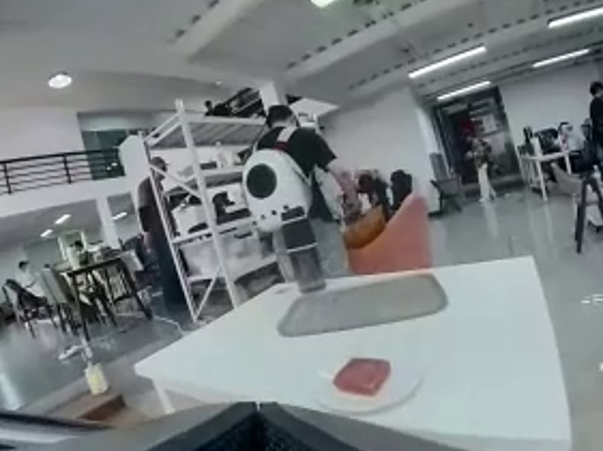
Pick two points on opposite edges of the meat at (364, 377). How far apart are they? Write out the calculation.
Real span ≈ 7.4 cm
Opposite edges: (333, 377), (387, 377)
Span in the image = 387 - 333 = 54 px
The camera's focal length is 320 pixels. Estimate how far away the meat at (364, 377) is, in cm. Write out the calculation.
Distance = focal length * real span / span in the image = 320 * 7.4 / 54 = 43.9 cm
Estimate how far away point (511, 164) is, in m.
4.253
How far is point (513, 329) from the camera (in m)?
0.420
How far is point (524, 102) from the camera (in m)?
3.999
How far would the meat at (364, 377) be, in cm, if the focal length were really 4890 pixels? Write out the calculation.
Distance = focal length * real span / span in the image = 4890 * 7.4 / 54 = 670.1 cm
